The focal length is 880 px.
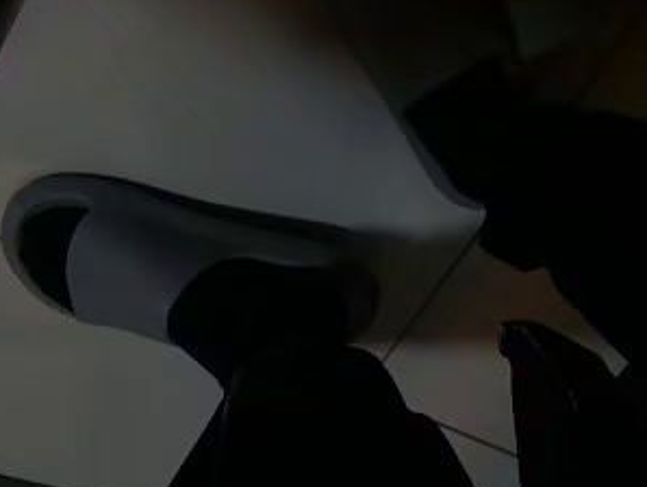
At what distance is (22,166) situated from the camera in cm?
59.9

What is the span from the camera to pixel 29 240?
0.62m

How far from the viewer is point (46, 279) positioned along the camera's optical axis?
2.079ft

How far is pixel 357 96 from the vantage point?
628 mm

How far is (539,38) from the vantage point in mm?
644

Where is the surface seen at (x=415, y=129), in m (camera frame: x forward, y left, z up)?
(0.598, -0.063, 0.078)

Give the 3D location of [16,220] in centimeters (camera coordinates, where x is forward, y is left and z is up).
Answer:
(61.1, 21.2, 1.7)

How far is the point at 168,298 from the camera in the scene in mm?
624

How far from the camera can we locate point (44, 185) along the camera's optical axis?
609mm

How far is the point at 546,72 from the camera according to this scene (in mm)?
657

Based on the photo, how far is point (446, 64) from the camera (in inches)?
22.98

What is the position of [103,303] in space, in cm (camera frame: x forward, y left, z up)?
(63.5, 15.7, -4.2)
